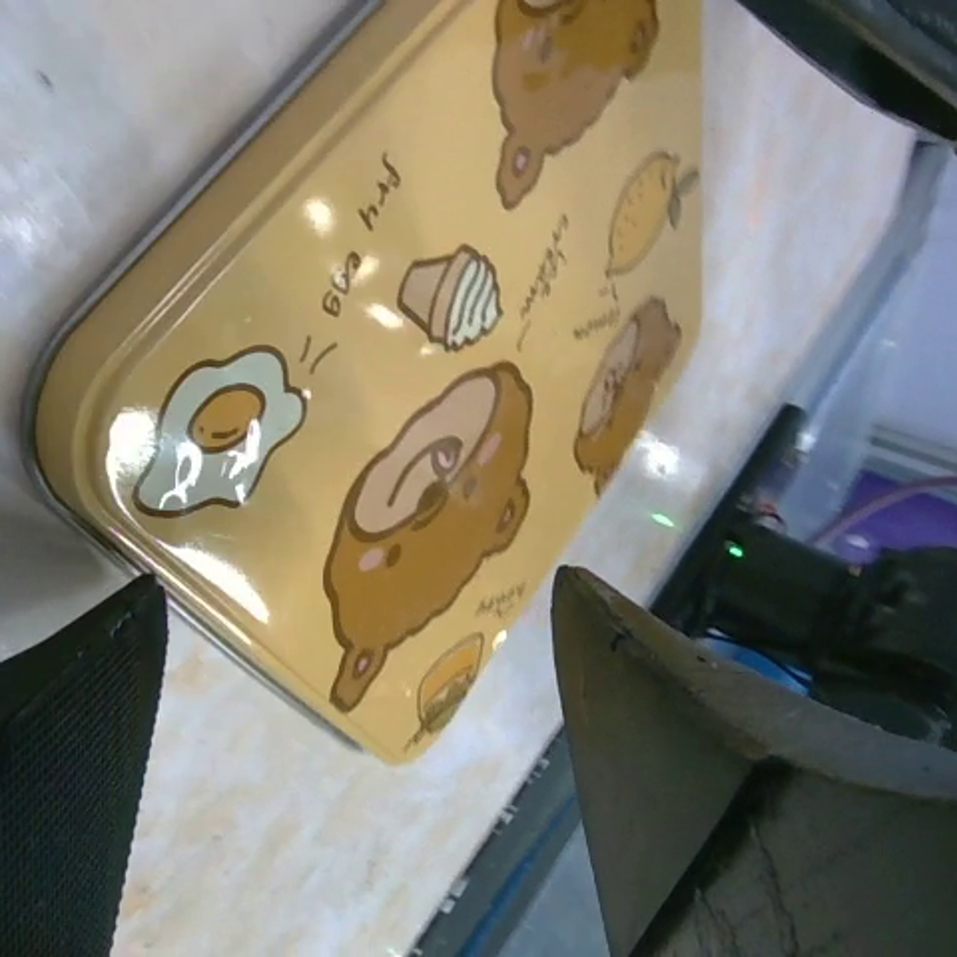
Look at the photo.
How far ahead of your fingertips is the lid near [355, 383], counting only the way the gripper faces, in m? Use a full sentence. To be level with the lid near [355, 383], the gripper must still advance 0.036 m.
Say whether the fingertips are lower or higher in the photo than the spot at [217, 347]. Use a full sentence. The fingertips are lower in the photo.
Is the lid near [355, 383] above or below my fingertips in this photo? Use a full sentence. The lid near [355, 383] appears above the fingertips in the photo.
